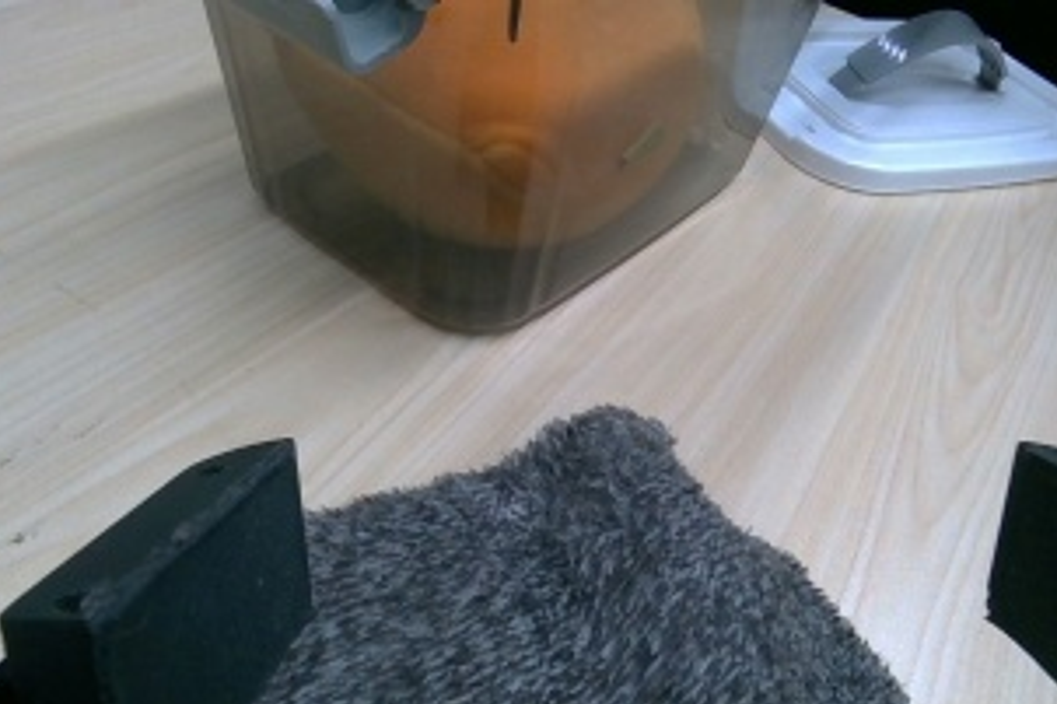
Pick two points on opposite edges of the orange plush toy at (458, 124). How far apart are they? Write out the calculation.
Real size ≈ 12.7 cm
Endpoints: (313, 124), (691, 124)
Apparent size = 691 − 313 = 378 px
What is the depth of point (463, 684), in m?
0.145
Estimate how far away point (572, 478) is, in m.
0.191
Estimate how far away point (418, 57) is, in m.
0.189
